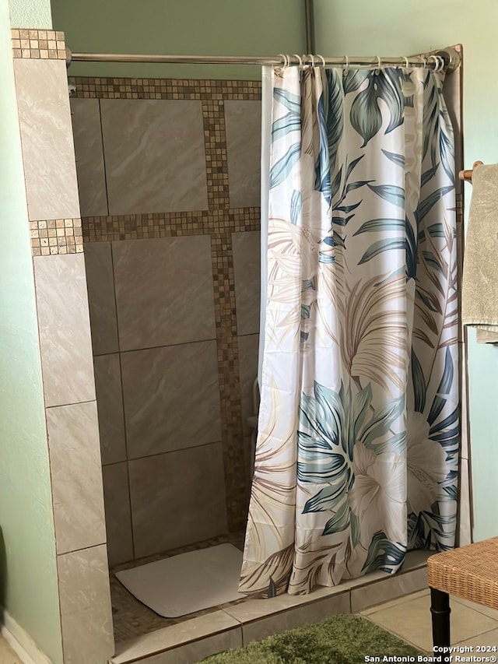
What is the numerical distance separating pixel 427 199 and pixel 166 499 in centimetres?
151

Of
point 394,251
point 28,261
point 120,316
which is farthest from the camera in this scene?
point 120,316

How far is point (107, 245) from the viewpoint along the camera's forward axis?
9.59 feet

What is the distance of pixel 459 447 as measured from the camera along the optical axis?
272cm

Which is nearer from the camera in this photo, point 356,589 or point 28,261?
point 28,261

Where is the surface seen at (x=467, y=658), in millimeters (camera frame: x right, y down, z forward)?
(624, 934, 2264)

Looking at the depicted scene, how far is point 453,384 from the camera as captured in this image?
267 cm

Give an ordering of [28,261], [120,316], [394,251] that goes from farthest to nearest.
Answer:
[120,316] > [394,251] > [28,261]

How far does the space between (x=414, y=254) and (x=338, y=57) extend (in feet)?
2.20

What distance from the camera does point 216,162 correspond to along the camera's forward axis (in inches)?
122

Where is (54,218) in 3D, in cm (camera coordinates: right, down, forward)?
(-51, -30, 207)

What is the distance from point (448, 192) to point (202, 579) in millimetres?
1565

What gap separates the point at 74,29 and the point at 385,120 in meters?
1.17

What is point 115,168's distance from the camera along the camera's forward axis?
291cm

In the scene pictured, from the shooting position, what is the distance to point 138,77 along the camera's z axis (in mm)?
2918

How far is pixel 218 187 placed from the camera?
3.10 meters

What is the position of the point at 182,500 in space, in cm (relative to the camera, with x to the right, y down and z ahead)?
(-26, 67, 315)

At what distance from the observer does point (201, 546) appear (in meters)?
3.13

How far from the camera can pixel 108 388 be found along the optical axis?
2.98 m

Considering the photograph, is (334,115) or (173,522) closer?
(334,115)

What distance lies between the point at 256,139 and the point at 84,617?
1907 mm

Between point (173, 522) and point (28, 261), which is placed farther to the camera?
point (173, 522)

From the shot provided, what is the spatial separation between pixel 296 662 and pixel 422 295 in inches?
49.1
